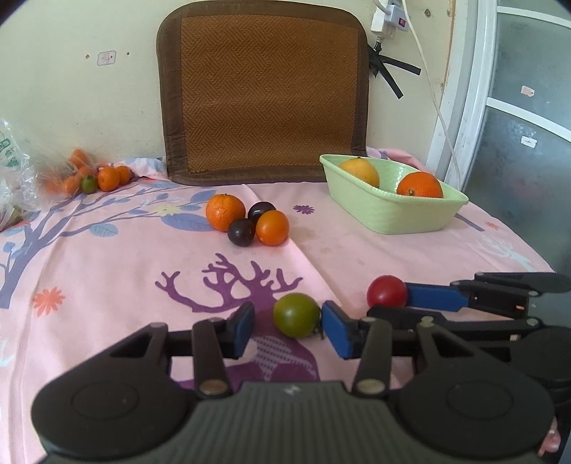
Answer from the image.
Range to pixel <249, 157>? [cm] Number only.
44.3

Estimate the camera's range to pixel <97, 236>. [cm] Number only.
21.6

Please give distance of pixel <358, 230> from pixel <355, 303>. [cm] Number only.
11.8

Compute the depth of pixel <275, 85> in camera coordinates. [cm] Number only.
39.4

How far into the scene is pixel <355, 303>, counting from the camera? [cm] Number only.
18.9

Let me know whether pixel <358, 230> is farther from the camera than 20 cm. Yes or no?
yes

